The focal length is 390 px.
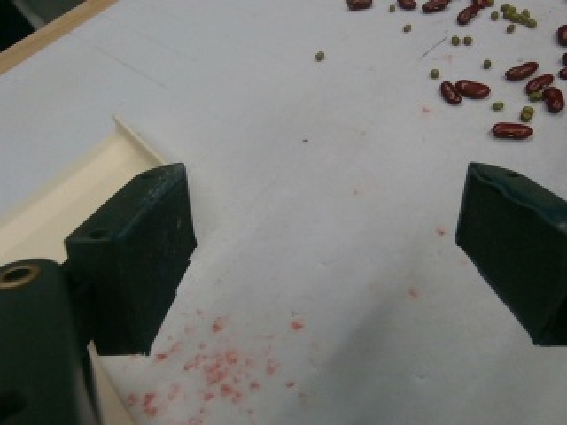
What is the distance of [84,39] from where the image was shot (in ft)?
1.09

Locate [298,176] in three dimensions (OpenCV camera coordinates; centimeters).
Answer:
(0.8, -1.8, 18.9)

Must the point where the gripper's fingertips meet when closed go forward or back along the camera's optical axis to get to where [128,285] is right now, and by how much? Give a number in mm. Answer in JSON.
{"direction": "back", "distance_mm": 30}

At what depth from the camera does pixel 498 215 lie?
0.09m

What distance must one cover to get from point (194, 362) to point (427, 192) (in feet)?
0.39

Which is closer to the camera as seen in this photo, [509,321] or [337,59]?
[509,321]

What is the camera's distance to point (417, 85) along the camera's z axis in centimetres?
20.4

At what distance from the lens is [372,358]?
13.4cm

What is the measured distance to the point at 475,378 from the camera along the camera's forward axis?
12.2 centimetres

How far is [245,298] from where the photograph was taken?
0.16m

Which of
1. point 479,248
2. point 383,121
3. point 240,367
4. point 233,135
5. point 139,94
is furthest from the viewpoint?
point 139,94

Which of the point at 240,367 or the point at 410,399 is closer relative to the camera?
the point at 410,399

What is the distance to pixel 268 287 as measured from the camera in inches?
6.28

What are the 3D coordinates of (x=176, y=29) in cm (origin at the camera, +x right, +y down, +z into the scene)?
(-8.3, -14.3, 30.5)

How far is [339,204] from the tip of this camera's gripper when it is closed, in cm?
6.8

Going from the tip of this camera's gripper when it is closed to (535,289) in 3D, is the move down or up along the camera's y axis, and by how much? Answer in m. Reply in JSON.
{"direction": "down", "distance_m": 0.021}

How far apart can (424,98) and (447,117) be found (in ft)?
0.06

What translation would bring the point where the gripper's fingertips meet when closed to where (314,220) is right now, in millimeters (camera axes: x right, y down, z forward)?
(3, 8, 65)

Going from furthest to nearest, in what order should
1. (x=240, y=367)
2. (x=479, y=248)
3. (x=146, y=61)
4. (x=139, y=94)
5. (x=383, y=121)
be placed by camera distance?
(x=146, y=61) > (x=139, y=94) > (x=383, y=121) > (x=240, y=367) > (x=479, y=248)

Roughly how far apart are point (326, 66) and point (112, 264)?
0.640 ft

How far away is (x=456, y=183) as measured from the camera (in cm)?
16.5

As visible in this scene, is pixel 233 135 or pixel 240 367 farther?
pixel 233 135

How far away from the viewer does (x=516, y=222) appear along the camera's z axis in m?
0.08

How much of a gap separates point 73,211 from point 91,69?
0.14 meters

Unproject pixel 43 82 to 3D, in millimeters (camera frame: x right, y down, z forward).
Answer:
(-184, -100, 306)

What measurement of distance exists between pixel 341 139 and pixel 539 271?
0.428 feet

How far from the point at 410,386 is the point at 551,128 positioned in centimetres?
13.2
